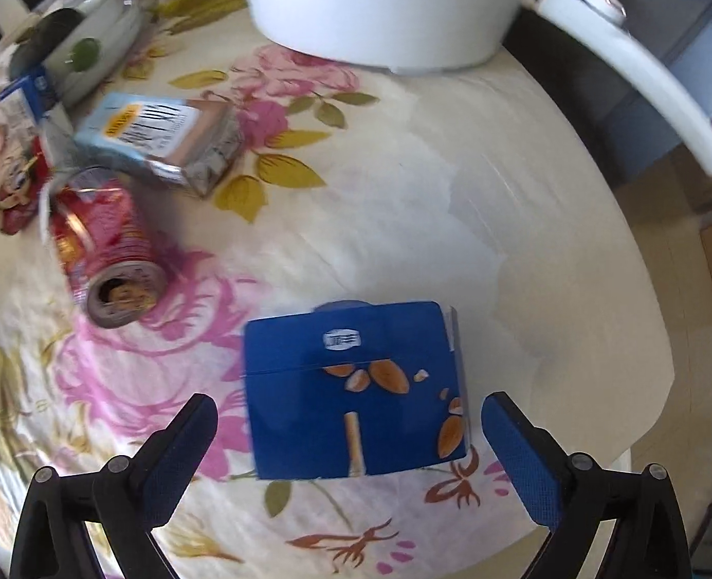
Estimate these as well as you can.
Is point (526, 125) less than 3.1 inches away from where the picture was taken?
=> no
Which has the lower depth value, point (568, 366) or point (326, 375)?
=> It's point (326, 375).
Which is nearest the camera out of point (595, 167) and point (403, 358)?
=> Point (403, 358) is nearer the lens.
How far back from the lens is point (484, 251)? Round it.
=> Roughly 6 inches from the viewpoint.
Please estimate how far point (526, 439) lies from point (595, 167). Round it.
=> 9 inches
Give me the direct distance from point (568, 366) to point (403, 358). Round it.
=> ~4 inches
